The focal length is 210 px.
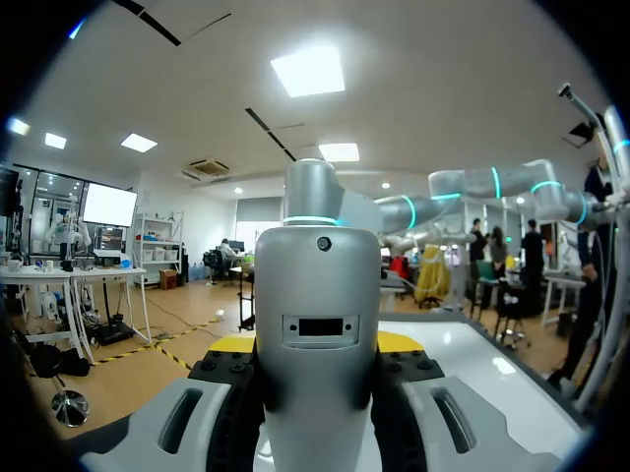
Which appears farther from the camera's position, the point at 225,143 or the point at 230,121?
the point at 225,143

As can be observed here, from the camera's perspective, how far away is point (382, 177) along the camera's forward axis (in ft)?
13.305

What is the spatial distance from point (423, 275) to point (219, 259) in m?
4.546

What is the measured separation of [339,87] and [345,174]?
8.010ft

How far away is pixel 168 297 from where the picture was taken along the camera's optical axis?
2880 mm

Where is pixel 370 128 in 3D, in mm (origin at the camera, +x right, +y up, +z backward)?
(686, 1558, -2455)

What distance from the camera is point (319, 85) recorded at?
1590mm

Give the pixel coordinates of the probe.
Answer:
(317, 325)

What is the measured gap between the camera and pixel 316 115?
7.380 ft

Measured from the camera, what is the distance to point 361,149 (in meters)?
3.103

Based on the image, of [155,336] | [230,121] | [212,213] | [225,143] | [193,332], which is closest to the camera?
[155,336]

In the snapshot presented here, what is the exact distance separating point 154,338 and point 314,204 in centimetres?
226.8

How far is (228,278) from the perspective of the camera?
4.992 m

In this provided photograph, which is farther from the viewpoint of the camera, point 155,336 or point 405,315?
point 155,336

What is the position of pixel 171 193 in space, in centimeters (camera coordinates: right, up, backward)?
(-350.9, 119.3, -393.5)

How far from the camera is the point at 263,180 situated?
4.397m

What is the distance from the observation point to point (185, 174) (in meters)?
3.850

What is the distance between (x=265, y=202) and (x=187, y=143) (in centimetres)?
302.3
